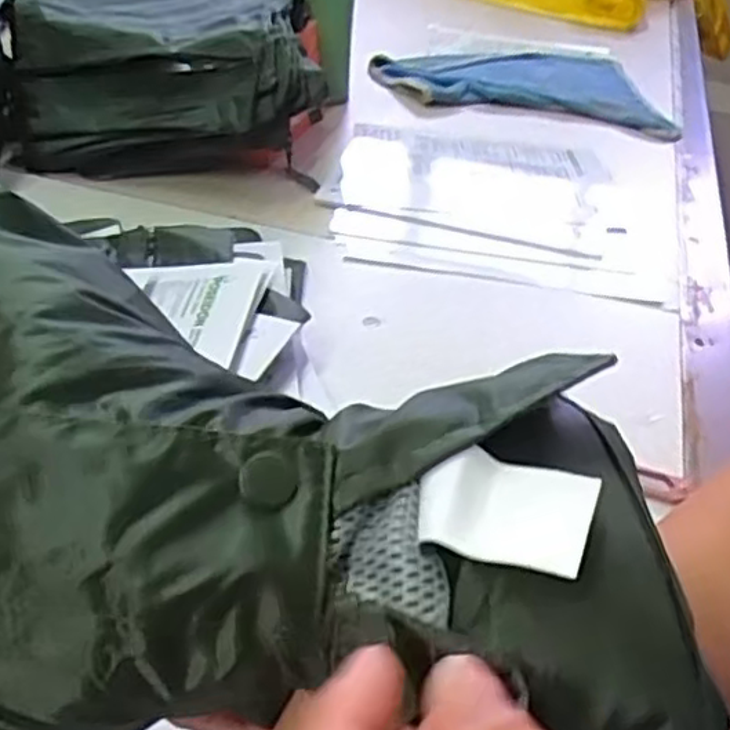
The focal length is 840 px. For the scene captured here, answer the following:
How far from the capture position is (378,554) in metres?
0.203

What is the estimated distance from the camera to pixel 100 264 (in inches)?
10.27

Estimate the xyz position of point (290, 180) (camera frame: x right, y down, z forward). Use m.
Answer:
(-0.079, -0.195, 0.883)

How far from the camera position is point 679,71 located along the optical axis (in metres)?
1.398

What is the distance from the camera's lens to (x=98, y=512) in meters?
0.197

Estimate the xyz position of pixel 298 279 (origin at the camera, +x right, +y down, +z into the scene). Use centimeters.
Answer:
(-5.8, -7.5, 73.1)

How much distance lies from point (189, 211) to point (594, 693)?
70.0 centimetres

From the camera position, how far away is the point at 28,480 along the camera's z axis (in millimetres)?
200

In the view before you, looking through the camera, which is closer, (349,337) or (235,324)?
(235,324)

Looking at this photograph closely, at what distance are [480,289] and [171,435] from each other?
56.8 centimetres

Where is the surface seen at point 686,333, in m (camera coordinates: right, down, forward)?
(0.274, -0.027, 0.720)

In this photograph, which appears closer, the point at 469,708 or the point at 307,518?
the point at 469,708

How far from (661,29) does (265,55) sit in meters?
1.118

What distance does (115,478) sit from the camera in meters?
0.200

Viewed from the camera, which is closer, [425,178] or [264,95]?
[264,95]

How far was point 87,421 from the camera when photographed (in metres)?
0.207

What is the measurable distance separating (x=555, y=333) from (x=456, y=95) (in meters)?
0.549

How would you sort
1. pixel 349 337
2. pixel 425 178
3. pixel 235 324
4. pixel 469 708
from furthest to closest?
pixel 425 178 → pixel 349 337 → pixel 235 324 → pixel 469 708

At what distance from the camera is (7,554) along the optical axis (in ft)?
0.644

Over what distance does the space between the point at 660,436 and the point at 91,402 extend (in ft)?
1.622

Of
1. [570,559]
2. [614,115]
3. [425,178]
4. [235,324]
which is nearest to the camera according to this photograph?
[570,559]

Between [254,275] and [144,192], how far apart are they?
0.909ft

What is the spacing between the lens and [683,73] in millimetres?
1379
